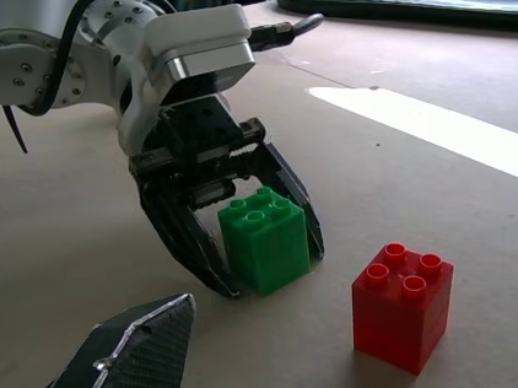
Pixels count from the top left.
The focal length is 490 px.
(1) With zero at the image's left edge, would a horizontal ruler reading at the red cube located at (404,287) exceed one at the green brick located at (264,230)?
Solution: Yes
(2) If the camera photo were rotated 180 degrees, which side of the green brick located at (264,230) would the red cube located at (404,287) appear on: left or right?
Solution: Left
